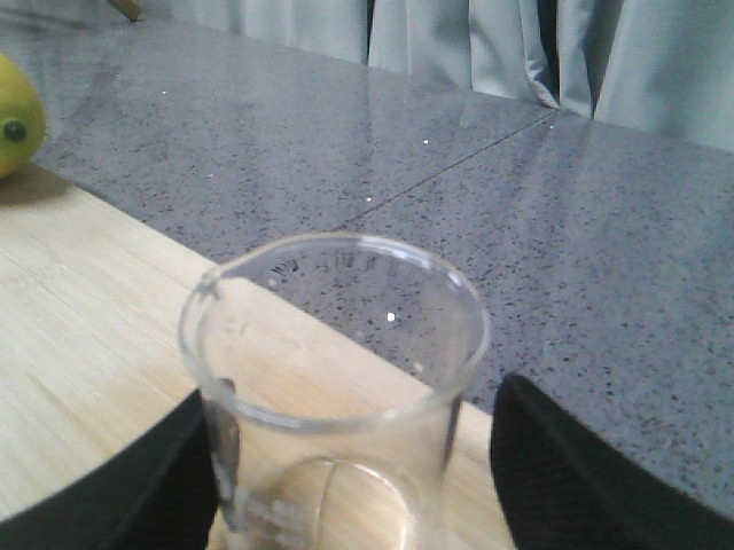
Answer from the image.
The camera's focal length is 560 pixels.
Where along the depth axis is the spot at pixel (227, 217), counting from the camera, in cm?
28.2 cm
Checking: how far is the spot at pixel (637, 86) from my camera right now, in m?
0.413 m
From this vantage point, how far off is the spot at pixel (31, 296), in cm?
18.9 cm
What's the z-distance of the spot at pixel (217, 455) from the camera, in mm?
102 mm
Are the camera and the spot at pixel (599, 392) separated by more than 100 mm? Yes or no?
yes
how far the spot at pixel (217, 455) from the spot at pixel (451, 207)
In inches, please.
8.7 in
